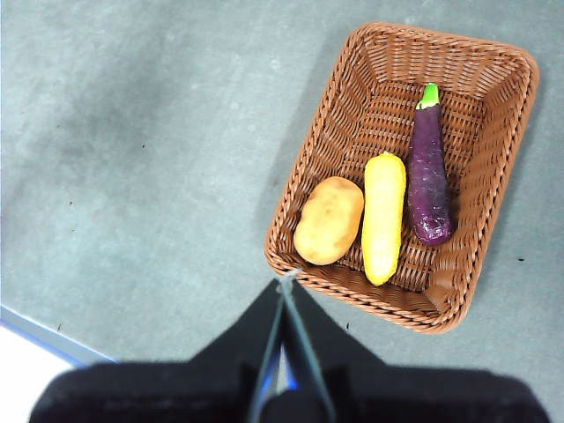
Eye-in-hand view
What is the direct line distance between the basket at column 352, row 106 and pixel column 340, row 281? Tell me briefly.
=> About 20.1cm.
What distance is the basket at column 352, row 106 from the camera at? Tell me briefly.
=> Close to 44.9cm.
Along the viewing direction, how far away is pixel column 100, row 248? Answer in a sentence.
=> The camera is 50.1cm from pixel column 100, row 248.
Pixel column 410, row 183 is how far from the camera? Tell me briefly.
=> About 40.2cm from the camera.
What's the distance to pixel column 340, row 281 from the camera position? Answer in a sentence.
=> The camera is 37.6cm from pixel column 340, row 281.
